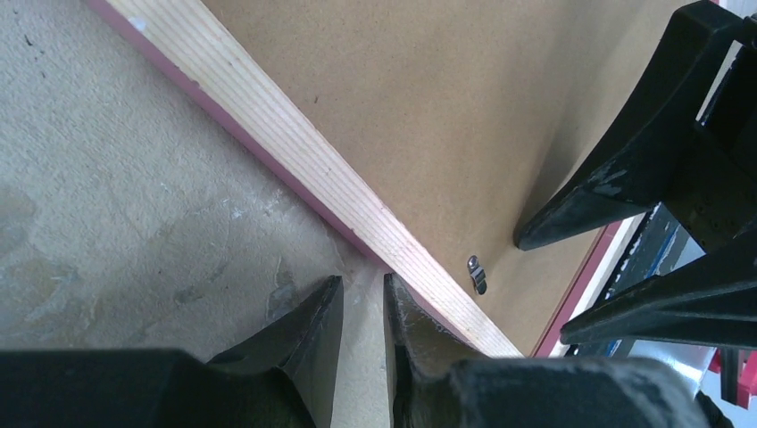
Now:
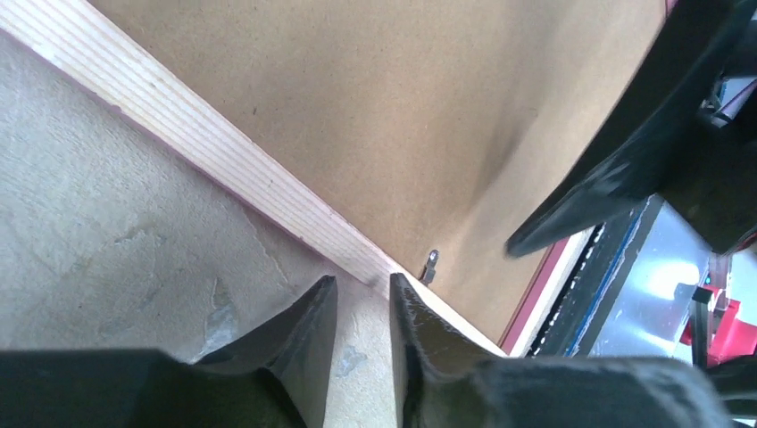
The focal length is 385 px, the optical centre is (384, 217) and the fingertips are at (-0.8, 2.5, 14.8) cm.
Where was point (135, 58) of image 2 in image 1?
[217, 36]
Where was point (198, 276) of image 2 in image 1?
[265, 253]
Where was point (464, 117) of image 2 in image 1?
[510, 122]
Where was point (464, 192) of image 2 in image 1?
[505, 199]
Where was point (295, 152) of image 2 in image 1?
[350, 143]
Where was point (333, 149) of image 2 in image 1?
[386, 144]
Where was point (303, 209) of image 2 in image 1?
[357, 200]
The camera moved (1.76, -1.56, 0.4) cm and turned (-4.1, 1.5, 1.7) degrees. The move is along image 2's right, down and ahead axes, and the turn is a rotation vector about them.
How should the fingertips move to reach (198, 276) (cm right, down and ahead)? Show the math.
Match in image 1: (265, 253)
Lens distortion: small
Without the rotation = (265, 253) rotated by (4.1, -1.5, -1.7) degrees = (255, 229)
Parallax in x = 255 - 198 = 57 px
Pixels from centre = 255 - 384 = -129 px
Depth = (focal length * move right - pixels from centre * move ahead) / parallax = (385 * 1.76 - (-129) * 0.4) / 57 = (677.6 - (-51.6)) / 57 = 729.2 / 57 = 12.8 cm
Right of the camera = (x - centre x) * depth / focal length = (198 - 384) * 12.8 / 385 = -6.2 cm
Down from the camera = (y - centre y) * depth / focal length = (276 - 217) * 12.8 / 385 = 2.0 cm
Offset = (right, down, depth) - fingertips = (-6.2, 2.0, 12.8) - (-0.8, 2.5, 14.8) = (-5.4, -0.5, -2.0) cm
Between the fingers? no
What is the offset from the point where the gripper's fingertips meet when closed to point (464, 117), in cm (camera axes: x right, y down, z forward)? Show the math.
Match in image 1: (510, 122)
Lens distortion: small
Without the rotation = (510, 122) rotated by (4.1, -1.5, -1.7) degrees = (498, 89)
Parallax in x = 498 - 464 = 34 px
Pixels from centre = 498 - 384 = 114 px
Depth = (focal length * move right - pixels from centre * move ahead) / parallax = (385 * 1.76 - 114 * 0.4) / 34 = (677.6 - 45.6) / 34 = 632 / 34 = 18.6 cm
Right of the camera = (x - centre x) * depth / focal length = (464 - 384) * 18.6 / 385 = 3.9 cm
Down from the camera = (y - centre y) * depth / focal length = (117 - 217) * 18.6 / 385 = -4.8 cm
Offset = (right, down, depth) - fingertips = (3.9, -4.8, 18.6) - (-0.8, 2.5, 14.8) = (4.7, -7.3, 3.8) cm
Between the fingers? no
